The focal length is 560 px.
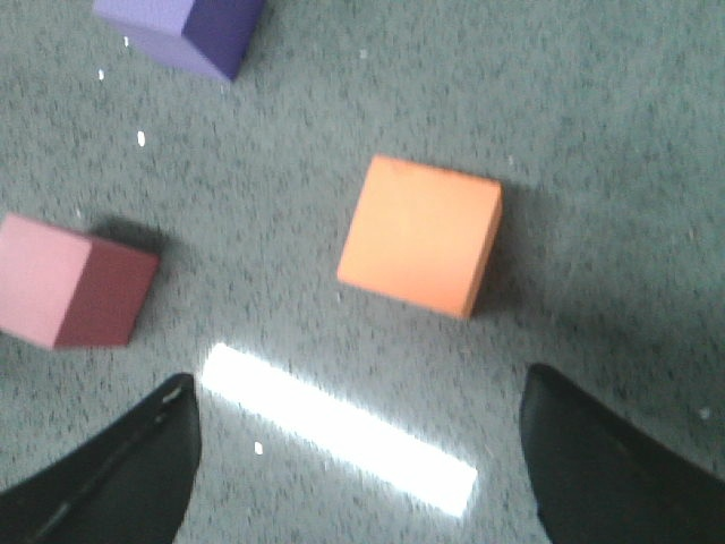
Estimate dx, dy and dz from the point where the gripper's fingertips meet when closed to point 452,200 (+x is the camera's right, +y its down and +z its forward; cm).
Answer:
(3.8, -5.8, 13.0)

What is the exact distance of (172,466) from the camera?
0.328ft

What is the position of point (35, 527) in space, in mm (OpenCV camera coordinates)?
(-37, 31, 64)

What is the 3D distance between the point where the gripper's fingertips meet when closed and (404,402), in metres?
0.188

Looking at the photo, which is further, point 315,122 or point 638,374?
point 315,122

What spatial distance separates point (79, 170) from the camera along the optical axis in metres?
0.364

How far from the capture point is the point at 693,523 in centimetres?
6.4

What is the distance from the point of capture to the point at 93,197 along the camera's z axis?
359 millimetres

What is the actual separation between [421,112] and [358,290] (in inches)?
4.23

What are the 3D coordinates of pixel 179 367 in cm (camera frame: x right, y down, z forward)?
(-10.6, 6.4, 33.0)

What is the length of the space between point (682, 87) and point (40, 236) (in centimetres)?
34.0

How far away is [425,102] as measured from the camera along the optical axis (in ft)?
1.045

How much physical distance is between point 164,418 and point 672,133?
285mm

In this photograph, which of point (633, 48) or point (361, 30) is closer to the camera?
point (633, 48)

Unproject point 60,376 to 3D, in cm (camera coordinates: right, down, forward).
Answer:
(-18.4, 7.3, 34.7)

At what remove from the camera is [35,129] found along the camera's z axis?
377 millimetres

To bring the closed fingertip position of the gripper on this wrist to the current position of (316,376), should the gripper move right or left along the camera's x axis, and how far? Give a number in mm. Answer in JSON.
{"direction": "left", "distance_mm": 26}

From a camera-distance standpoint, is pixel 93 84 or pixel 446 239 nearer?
pixel 446 239

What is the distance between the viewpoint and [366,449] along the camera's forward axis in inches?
11.76

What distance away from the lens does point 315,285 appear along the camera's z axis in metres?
0.318

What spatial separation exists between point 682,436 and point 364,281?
0.551ft

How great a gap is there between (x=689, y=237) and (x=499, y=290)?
3.72 inches

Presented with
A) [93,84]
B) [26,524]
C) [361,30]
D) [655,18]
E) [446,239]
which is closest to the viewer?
[26,524]

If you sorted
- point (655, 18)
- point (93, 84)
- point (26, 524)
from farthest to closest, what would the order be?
point (93, 84), point (655, 18), point (26, 524)

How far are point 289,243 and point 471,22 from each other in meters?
0.163

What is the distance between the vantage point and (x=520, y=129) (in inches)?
11.96

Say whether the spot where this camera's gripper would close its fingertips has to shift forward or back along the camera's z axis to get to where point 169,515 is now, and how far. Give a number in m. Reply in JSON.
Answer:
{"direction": "back", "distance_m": 0.017}
